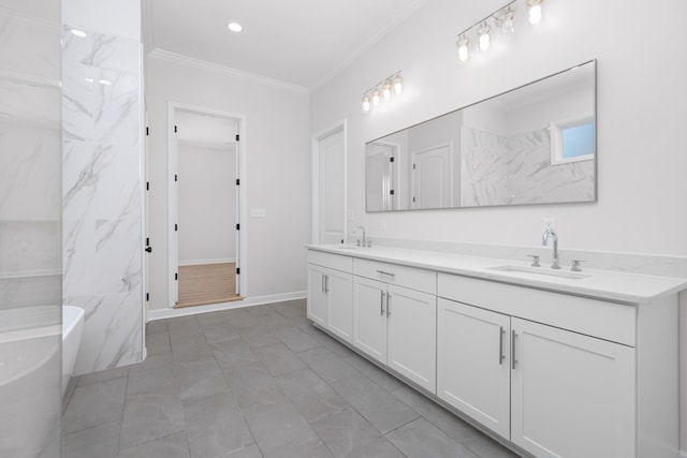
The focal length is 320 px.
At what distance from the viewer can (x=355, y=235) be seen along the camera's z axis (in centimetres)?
349

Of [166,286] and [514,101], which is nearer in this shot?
[514,101]

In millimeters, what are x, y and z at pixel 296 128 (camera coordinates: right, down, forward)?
(-649, -1402, 4410)

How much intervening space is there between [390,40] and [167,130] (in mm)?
2547

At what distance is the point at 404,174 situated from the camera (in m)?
2.85

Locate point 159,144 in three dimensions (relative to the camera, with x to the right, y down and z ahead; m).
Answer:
(-2.02, -0.93, 3.48)

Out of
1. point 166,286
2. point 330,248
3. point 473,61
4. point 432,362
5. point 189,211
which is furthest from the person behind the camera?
point 189,211

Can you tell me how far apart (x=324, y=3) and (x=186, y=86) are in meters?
1.91

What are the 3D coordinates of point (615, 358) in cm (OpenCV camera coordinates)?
(93, 44, 109)

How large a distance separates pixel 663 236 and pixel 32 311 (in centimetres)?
203

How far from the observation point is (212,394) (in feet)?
6.40

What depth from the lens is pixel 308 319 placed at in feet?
11.0

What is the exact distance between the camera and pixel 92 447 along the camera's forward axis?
147cm

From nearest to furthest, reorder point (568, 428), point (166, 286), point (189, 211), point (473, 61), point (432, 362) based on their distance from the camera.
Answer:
point (568, 428), point (432, 362), point (473, 61), point (166, 286), point (189, 211)

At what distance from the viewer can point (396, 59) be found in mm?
2938

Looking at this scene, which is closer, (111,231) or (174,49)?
(111,231)

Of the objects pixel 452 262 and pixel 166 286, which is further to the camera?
pixel 166 286

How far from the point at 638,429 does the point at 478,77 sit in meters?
2.05

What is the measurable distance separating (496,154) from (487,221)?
0.44 meters

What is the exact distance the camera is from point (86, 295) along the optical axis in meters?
2.27

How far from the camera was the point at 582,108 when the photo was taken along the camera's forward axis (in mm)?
1645

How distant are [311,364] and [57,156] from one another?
2.24 m

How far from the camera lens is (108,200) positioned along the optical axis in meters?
2.33
